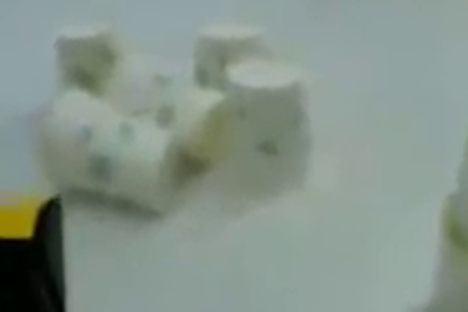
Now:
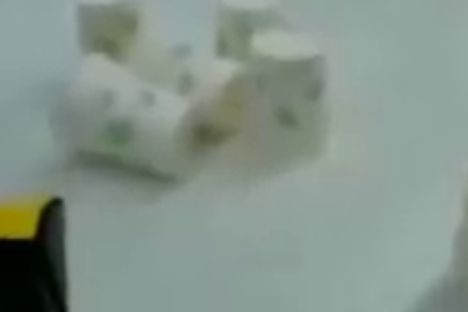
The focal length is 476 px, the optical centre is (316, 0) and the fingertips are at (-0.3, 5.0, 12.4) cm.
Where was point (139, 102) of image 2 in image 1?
[120, 136]
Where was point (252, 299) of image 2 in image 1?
out of view
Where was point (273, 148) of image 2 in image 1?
[255, 177]
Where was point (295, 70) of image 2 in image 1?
[275, 99]
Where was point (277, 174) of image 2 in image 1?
[260, 203]
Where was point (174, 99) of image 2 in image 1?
[155, 131]
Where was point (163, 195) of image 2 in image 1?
[148, 225]
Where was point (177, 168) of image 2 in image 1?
[160, 199]
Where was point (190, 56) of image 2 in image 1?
[171, 87]
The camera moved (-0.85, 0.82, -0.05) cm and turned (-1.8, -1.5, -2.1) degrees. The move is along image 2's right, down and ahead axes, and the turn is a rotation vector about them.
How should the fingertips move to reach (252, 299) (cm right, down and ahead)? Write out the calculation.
Match in image 1: out of view, so can't triangulate
Depth by eye ≈ 21.7 cm
Right of the camera ≈ -3.4 cm
Down from the camera ≈ 16.1 cm
Offset = (right, down, depth) − fingertips = (-3.4, 16.1, 21.7) − (-0.3, 5.0, 12.4) = (-3.1, 11.1, 9.3) cm
Between the fingers? no
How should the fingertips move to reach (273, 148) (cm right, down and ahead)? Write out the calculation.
Match in image 1: (255, 177)
Lens distortion: too large to triangulate
Depth by eye ≈ 32.0 cm
Right of the camera ≈ -3.1 cm
Down from the camera ≈ 10.3 cm
Offset = (right, down, depth) − fingertips = (-3.1, 10.3, 32.0) − (-0.3, 5.0, 12.4) = (-2.8, 5.3, 19.6) cm
Between the fingers? no
